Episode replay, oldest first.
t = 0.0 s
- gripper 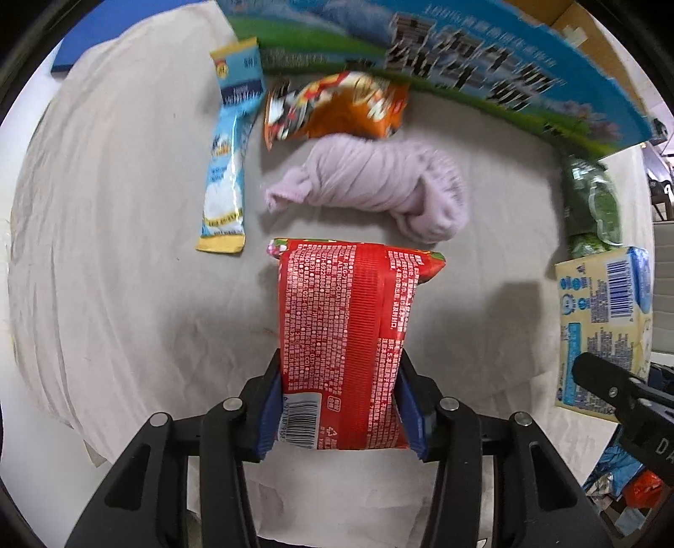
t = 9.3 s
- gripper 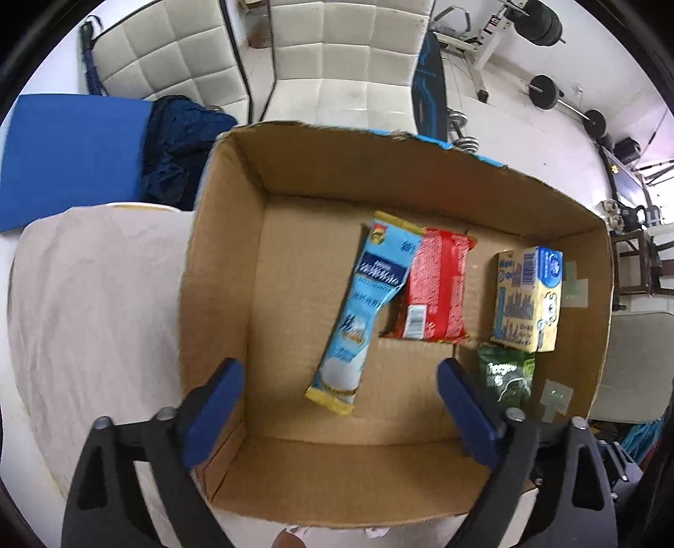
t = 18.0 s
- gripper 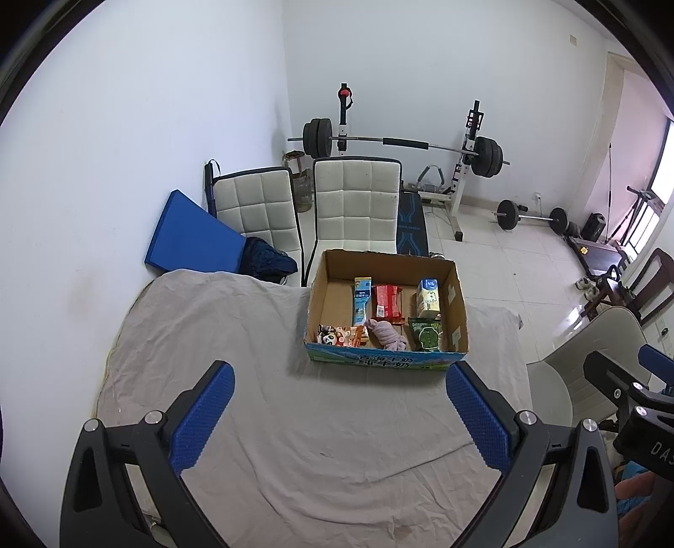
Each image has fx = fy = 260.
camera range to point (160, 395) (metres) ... 0.49
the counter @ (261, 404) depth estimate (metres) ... 0.50
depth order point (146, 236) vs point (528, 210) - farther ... point (528, 210)
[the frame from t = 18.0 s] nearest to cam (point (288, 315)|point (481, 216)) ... point (288, 315)
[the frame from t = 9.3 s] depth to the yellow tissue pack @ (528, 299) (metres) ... 0.18
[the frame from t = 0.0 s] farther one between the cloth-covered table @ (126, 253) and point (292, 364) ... cloth-covered table @ (126, 253)
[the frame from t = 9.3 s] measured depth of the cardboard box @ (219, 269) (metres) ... 0.16
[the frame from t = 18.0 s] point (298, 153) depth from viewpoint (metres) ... 1.89
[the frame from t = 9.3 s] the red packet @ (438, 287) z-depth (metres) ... 0.21
